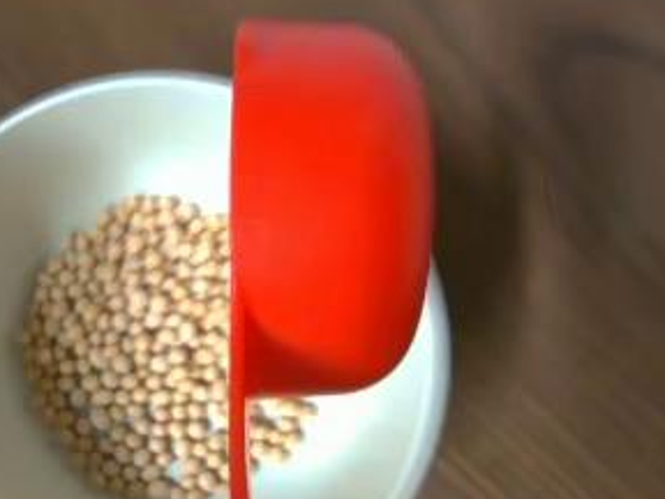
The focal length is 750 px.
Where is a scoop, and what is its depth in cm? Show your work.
Position in the image: (329, 146)
Endpoints: (232, 323), (417, 324)
Size in the image = sqrt((417 - 232)^2 + (324 - 323)^2) = 185 px
Actual size ≈ 2.6 cm
Distance from the camera = focal length * actual size / size in the image = 750 * 2.6 / 185 = 10.5 cm
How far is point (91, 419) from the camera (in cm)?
27.8
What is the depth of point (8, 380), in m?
0.274
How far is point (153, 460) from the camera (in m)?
0.279
